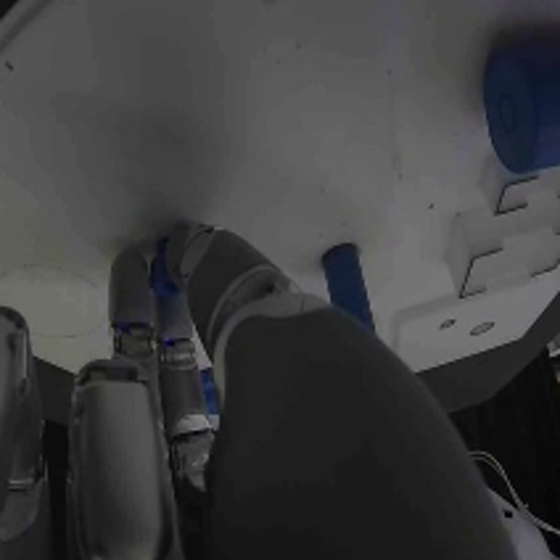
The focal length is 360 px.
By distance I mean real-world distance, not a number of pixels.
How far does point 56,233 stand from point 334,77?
0.361 ft

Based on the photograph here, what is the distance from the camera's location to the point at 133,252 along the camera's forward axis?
12.9 centimetres

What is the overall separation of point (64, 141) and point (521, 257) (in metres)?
0.206

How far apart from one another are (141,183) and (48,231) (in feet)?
0.170

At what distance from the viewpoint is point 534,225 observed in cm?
15.5

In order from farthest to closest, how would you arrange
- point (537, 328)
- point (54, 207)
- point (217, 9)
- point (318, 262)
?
point (537, 328) > point (318, 262) > point (54, 207) > point (217, 9)

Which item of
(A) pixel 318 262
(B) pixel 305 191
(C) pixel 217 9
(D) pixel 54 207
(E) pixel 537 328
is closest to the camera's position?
(C) pixel 217 9

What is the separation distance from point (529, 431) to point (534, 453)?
0.249 ft

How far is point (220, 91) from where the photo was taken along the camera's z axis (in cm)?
8.8

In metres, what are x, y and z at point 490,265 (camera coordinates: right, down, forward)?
(0.109, -0.010, 0.170)

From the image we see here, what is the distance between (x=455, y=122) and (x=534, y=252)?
0.091 metres

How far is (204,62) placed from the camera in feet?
0.266

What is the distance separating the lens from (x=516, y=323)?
31.1 centimetres

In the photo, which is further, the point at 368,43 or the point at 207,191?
the point at 207,191

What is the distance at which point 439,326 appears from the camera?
26.0 cm

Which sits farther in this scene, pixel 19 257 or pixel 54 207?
pixel 19 257

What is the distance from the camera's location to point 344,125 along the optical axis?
0.343ft

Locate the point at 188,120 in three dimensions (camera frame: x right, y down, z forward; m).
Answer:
(-0.024, -0.035, 0.092)

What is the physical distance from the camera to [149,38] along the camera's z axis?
0.239ft

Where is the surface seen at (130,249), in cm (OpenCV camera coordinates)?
(-5.6, -1.1, 12.8)

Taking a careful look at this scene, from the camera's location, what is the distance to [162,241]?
12.7 centimetres

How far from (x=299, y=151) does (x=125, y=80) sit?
5.3 centimetres

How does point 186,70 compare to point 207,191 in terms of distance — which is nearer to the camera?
point 186,70
